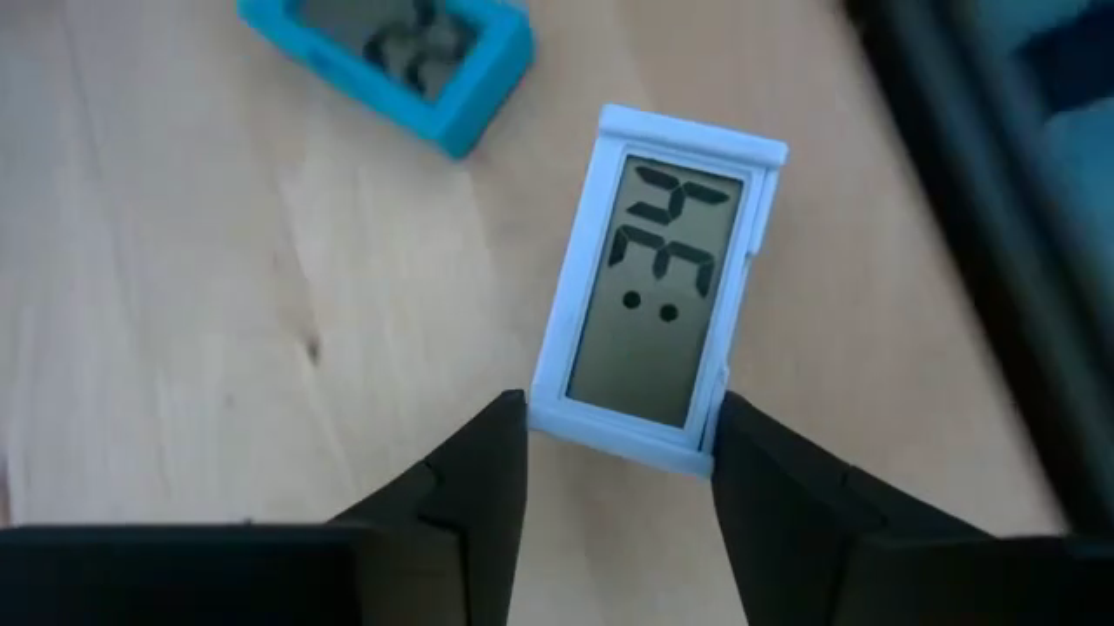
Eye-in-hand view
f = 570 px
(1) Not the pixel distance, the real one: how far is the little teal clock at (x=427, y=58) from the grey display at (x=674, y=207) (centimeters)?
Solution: ~6.8 centimeters
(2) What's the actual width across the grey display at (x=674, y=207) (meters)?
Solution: Best guess: 0.021 meters.
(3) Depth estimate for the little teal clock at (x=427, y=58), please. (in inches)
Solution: Roughly 5.0 inches from the viewpoint.
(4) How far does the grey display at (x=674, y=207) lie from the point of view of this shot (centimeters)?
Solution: 10.3 centimeters.
